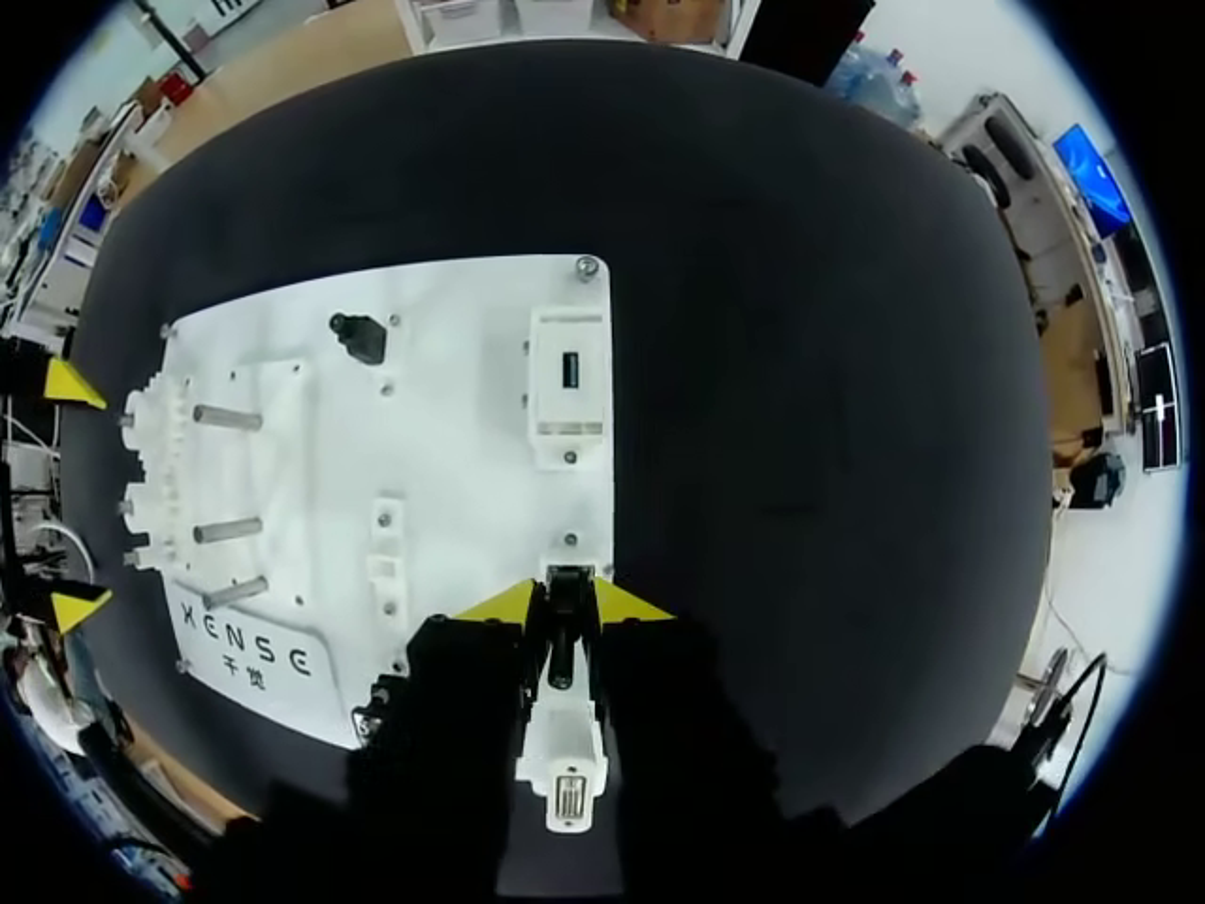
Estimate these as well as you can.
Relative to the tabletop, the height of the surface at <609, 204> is 0.0 inches.
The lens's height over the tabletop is 6.2 inches.
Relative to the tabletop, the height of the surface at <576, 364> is 1.0 inches.
